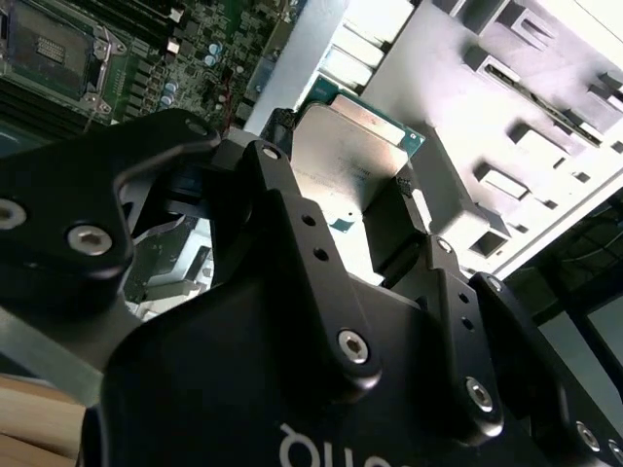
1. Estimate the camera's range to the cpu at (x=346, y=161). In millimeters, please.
approximately 148 millimeters
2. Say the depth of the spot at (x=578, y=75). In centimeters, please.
approximately 32.3 centimeters
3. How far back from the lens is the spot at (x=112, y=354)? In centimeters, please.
approximately 6.1 centimeters
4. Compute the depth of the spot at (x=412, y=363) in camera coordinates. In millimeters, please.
approximately 82 millimeters
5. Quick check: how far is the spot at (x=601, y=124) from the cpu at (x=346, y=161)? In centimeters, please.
approximately 33.1 centimeters
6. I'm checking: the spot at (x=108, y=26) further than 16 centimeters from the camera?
yes
